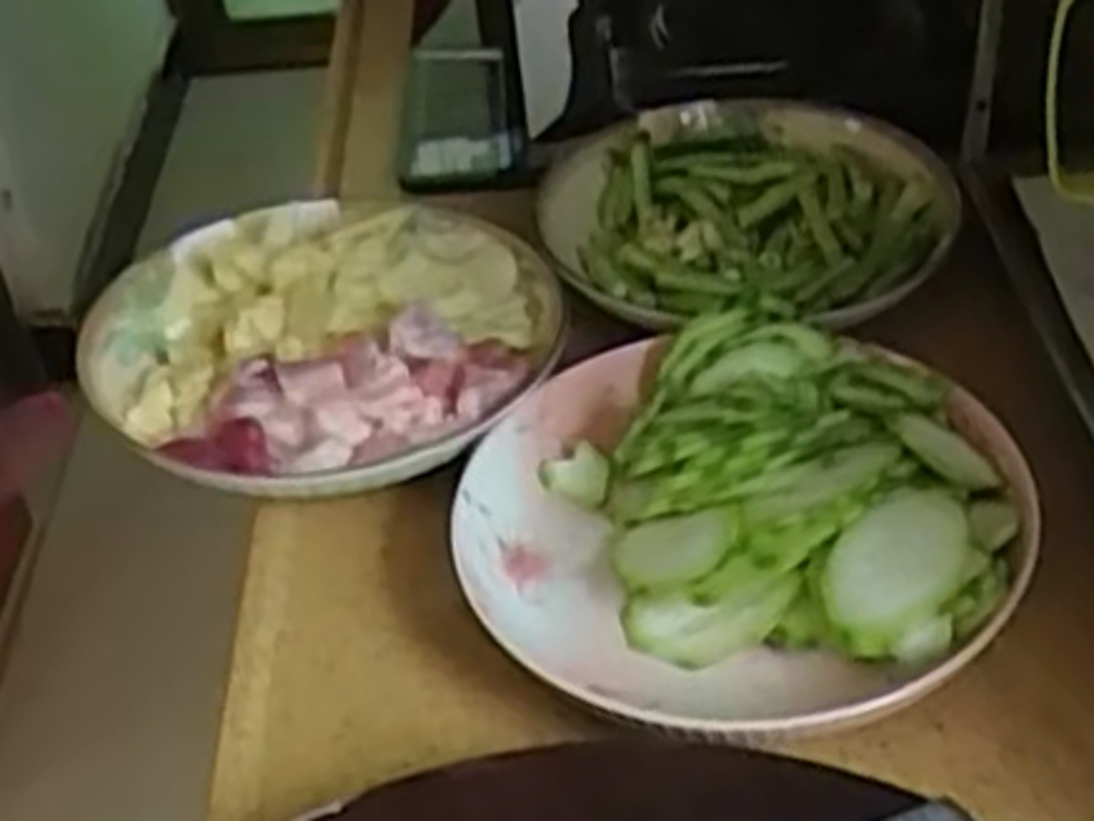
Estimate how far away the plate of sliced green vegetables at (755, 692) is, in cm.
55.7
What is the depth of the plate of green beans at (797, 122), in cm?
71.6
